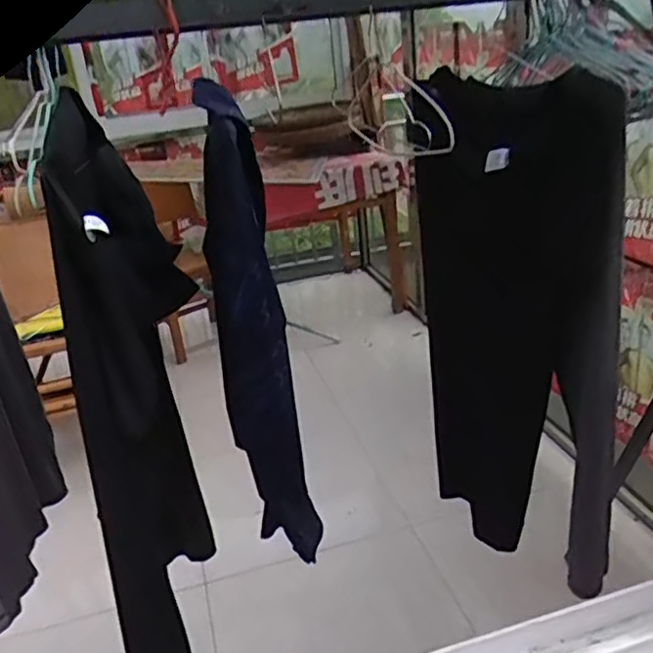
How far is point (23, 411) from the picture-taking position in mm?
1218

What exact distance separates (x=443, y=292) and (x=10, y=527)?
907mm

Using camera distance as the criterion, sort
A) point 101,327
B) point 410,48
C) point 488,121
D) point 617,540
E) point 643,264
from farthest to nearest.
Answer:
1. point 410,48
2. point 617,540
3. point 643,264
4. point 488,121
5. point 101,327

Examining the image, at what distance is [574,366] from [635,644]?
0.923 meters

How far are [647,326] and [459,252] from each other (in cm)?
91.1

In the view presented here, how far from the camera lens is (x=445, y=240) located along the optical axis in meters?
1.291

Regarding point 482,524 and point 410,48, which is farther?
point 410,48

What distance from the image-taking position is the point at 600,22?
1.071m

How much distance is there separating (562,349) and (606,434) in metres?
0.201

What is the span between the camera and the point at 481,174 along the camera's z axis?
110.7 cm

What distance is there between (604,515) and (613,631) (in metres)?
1.044

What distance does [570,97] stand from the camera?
911mm

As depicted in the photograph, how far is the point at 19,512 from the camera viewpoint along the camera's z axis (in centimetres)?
115.2

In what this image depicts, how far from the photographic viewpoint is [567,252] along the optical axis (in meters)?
1.094

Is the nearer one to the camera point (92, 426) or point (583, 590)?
point (92, 426)

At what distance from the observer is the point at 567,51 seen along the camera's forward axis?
3.460 feet

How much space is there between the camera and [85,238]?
818 mm

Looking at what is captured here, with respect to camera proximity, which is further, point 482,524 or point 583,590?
point 482,524

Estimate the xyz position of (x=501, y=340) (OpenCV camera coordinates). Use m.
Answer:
(0.360, 0.029, 1.367)

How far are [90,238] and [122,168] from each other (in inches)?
14.25

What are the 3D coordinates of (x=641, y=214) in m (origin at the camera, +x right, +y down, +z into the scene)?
(0.835, -0.297, 1.764)

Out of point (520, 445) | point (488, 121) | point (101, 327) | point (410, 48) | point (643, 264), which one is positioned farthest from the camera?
point (410, 48)

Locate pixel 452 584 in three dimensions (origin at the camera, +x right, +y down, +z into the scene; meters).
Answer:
(0.407, 0.834, 2.156)
